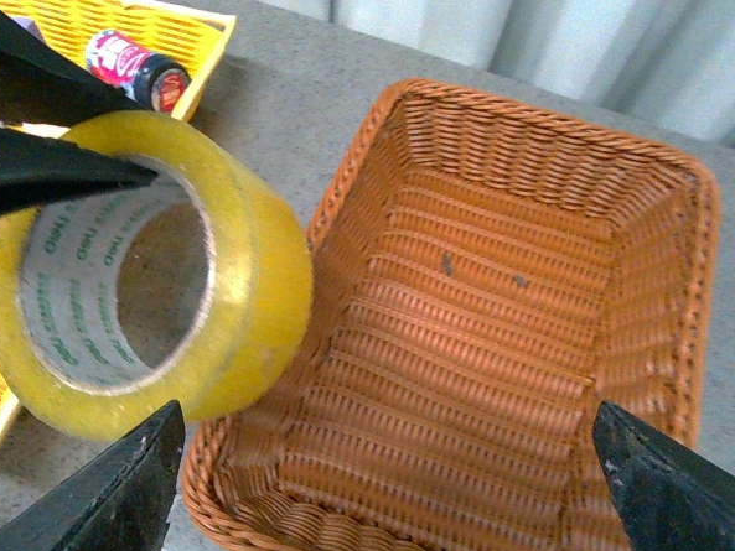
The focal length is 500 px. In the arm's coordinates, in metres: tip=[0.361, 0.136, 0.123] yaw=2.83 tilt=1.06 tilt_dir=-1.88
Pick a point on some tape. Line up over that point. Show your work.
Tape: at (153, 285)
Spot straight below the gripper: (354, 527)
Error right in the picture: about -0.150 m
Error up in the picture: about 0.167 m
Picture right, in the arm's axes = (cos(yaw), sin(yaw)) = (cos(2.83), sin(2.83)) = (-0.952, 0.307)
Picture up, in the arm's axes = (-sin(yaw), cos(yaw)) = (-0.307, -0.952)
Move = error right * picture right + error up * picture up = -0.150 * (-0.952, 0.307) + 0.167 * (-0.307, -0.952) = (0.092, -0.205) m
Goal = tip + move = (0.361, 0.136) + (0.092, -0.205) = (0.453, -0.069) m
Length of the move = sqrt(0.092^2 + (-0.205)^2) = 0.225 m
Lined up before moving (within 0.02 m)? 0.225 >= 0.02, so no
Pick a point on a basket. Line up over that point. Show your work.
Basket: at (486, 348)
Spot straight below the gripper: (354, 527)
Error right in the picture: about 0.091 m
Error up in the picture: about 0.113 m
Picture right, in the arm's axes = (cos(yaw), sin(yaw)) = (cos(2.83), sin(2.83)) = (-0.952, 0.307)
Picture up, in the arm's axes = (-sin(yaw), cos(yaw)) = (-0.307, -0.952)
Move = error right * picture right + error up * picture up = 0.091 * (-0.952, 0.307) + 0.113 * (-0.307, -0.952) = (-0.121, -0.080) m
Goal = tip + move = (0.361, 0.136) + (-0.121, -0.080) = (0.240, 0.056) m
Length of the move = sqrt((-0.121)^2 + (-0.080)^2) = 0.145 m
Lined up before moving (within 0.02 m)? 0.145 >= 0.02, so no
